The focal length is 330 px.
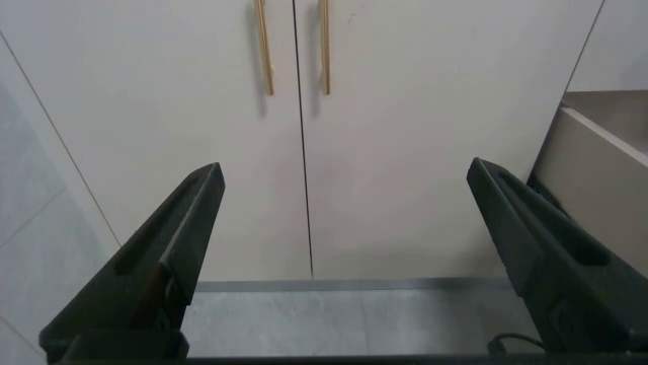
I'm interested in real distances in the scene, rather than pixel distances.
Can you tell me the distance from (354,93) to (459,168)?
234 millimetres

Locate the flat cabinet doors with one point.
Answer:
(406, 121)

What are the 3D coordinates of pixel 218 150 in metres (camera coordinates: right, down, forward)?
(-0.168, -0.056, 0.534)

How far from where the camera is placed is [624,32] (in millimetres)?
447

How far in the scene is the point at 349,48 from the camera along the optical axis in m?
0.447

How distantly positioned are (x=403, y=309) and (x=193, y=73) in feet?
2.177

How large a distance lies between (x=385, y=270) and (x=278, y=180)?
328 millimetres

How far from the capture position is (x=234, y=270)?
0.710m

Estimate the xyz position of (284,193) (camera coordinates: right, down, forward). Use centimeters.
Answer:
(-6.9, 1.3, 59.1)

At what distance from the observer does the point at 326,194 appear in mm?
597

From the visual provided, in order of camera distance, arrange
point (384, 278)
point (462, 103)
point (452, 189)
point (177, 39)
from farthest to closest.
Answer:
point (384, 278)
point (452, 189)
point (462, 103)
point (177, 39)

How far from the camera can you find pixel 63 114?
0.487 m

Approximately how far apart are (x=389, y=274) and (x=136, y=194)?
1.750ft

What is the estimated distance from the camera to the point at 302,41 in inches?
17.25

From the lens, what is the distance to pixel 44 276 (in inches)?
20.67

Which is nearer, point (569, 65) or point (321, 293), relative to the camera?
point (569, 65)

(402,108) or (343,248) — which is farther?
(343,248)

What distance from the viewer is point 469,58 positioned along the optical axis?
46.0 cm
